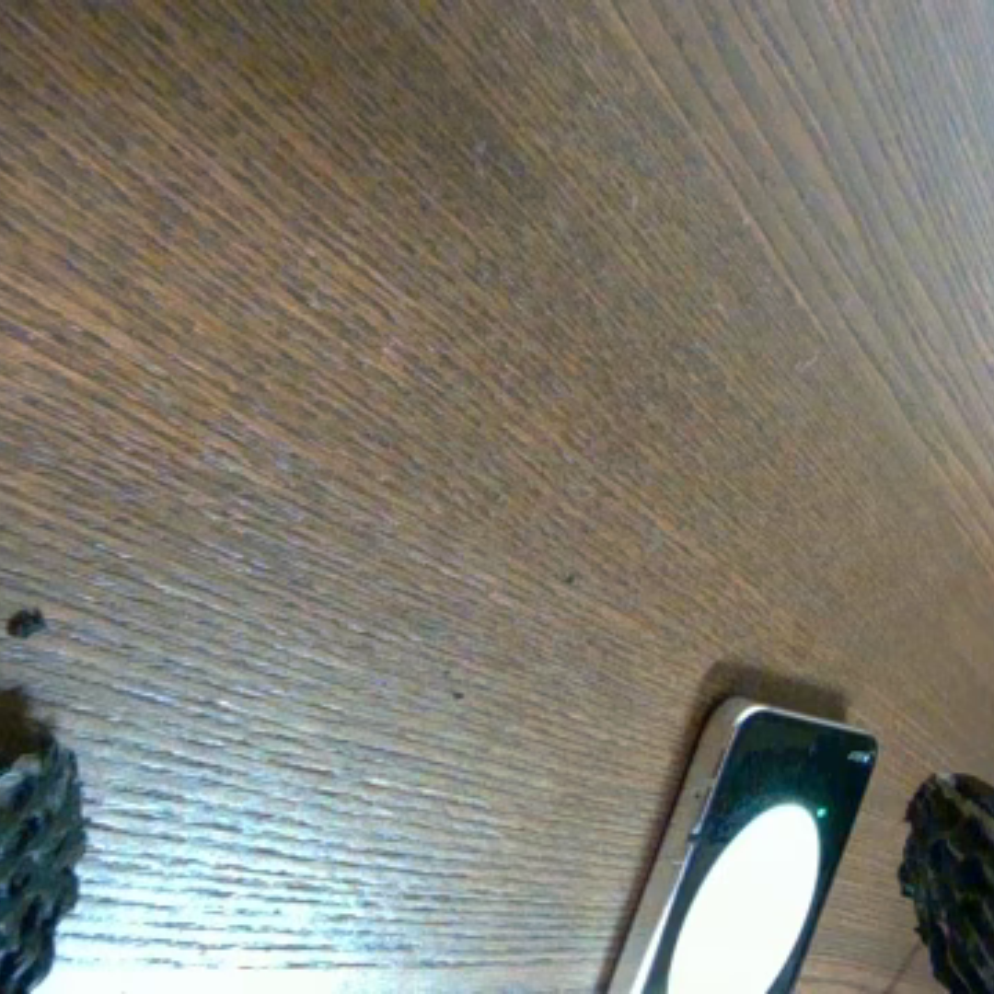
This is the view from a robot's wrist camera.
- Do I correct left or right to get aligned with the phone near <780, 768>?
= right
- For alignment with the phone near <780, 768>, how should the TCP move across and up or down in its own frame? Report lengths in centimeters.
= 5.9 to the right; 6.6 down
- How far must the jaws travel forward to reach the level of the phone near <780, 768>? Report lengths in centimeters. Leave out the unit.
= 7.8
